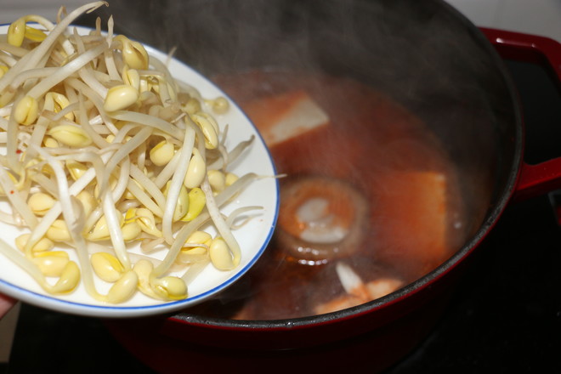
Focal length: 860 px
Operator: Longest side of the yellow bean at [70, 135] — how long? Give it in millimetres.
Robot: 13
